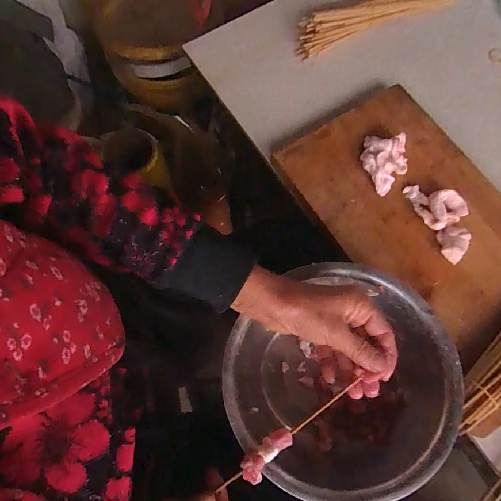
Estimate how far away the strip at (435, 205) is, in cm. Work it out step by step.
Endpoints: (409, 202), (466, 202)
Actual size: about 6.9 cm
Apparent size = 466 - 409 = 57 px
Focal length: about 340 px
Distance from the camera = focal length * actual size / apparent size = 340 * 6.9 / 57 = 41.2 cm
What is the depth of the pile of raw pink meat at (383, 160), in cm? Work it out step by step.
Endpoints: (383, 137), (383, 196)
Actual size: about 7.2 cm
Apparent size = 196 - 137 = 59 px
Distance from the camera = focal length * actual size / apparent size = 340 * 7.2 / 59 = 41.5 cm
